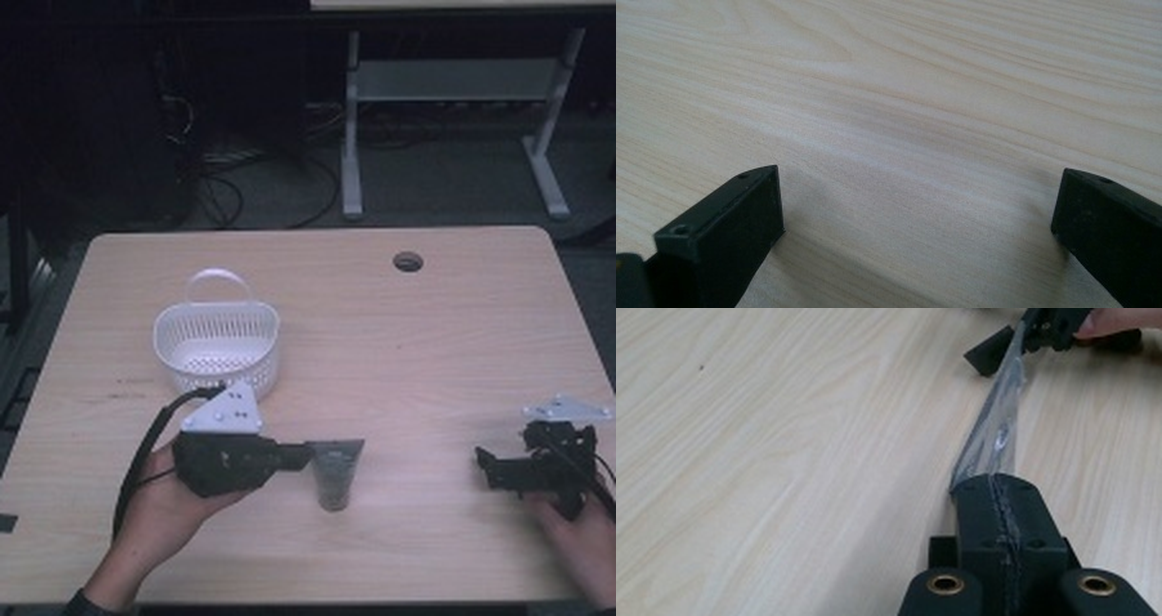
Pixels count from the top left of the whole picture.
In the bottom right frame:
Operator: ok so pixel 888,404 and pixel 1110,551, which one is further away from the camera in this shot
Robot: Pixel 888,404
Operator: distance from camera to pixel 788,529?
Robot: Roughly 252 millimetres
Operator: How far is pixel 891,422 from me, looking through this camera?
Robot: Roughly 306 millimetres
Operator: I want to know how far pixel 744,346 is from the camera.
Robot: Roughly 359 millimetres
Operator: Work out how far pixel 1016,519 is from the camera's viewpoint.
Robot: Roughly 91 millimetres
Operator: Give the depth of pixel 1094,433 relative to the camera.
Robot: Roughly 298 millimetres
